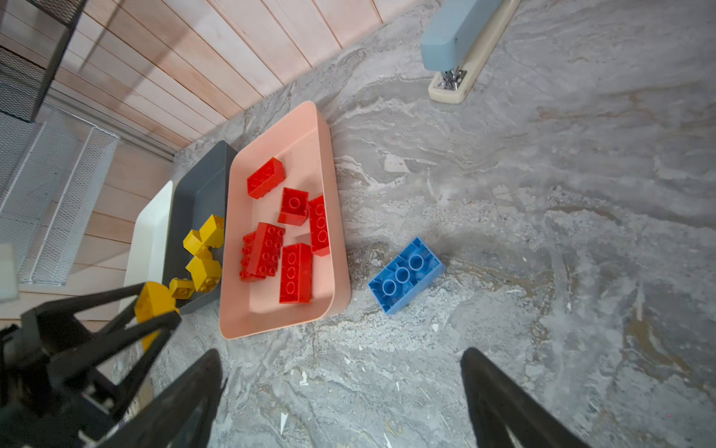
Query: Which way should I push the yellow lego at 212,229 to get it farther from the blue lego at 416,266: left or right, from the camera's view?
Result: Left.
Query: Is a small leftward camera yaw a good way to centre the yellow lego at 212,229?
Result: Yes.
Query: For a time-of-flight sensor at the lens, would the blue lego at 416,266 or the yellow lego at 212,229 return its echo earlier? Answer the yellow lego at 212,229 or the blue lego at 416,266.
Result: The blue lego.
